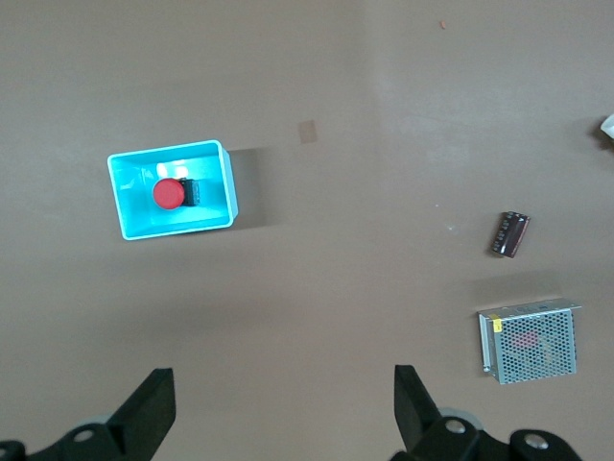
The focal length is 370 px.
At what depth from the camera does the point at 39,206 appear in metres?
0.540

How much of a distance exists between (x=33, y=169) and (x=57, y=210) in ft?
0.218

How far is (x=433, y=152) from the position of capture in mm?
521

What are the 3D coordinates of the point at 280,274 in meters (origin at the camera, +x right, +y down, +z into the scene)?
(-0.043, 0.058, 0.549)

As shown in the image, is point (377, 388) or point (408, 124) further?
point (377, 388)

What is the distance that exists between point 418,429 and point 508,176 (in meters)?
0.499

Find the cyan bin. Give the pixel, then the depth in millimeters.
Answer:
(228, 186), 478 millimeters

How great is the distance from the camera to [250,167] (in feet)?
1.732

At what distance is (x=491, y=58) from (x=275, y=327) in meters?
0.488

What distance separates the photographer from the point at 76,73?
0.513 m

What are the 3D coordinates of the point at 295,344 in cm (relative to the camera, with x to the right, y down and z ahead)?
(-2.3, 16.6, 56.4)

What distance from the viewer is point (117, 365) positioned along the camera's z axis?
57.3 centimetres

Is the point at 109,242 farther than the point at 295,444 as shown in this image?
No

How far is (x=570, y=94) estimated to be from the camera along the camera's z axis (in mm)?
508

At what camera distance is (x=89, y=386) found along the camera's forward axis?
578 millimetres

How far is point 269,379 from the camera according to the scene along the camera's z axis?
572 mm

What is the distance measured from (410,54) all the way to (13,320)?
70.3 centimetres
